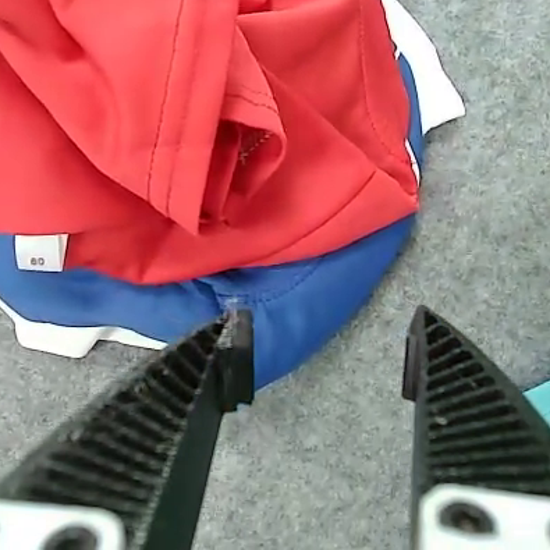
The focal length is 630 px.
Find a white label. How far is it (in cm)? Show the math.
Pixel: (42, 251)
Opposite edges: (16, 252), (64, 252)
Apparent size = 64 - 16 = 48 px
True size ~ 1.5 cm
Distance = focal length * true size / apparent size = 630 * 1.5 / 48 = 19.7 cm
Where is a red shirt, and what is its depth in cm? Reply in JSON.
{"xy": [174, 91], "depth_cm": 18.7}
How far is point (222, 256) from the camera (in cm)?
24.7
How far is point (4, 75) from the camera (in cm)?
19.5
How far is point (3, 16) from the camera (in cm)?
18.5
